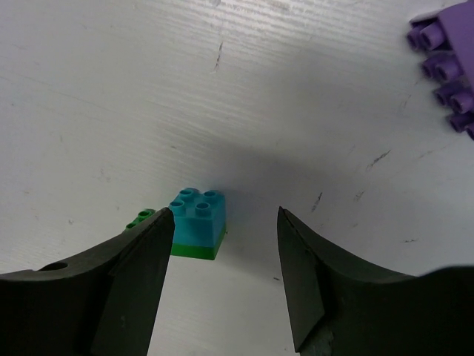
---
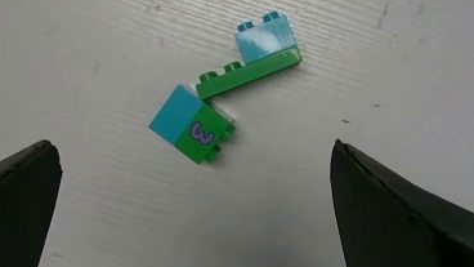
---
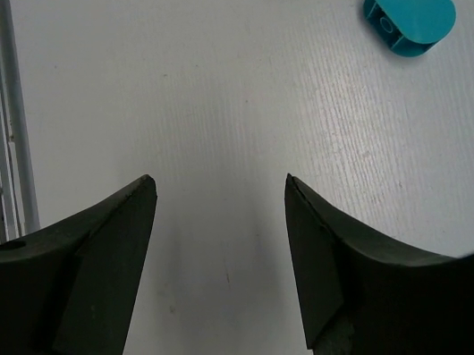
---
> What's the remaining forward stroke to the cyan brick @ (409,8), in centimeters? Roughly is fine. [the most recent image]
14
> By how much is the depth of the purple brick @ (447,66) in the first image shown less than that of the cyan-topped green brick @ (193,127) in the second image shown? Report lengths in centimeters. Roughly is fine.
18
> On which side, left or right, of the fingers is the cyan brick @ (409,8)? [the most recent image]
right
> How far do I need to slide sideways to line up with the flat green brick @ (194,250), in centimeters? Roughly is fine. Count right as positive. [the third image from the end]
-2
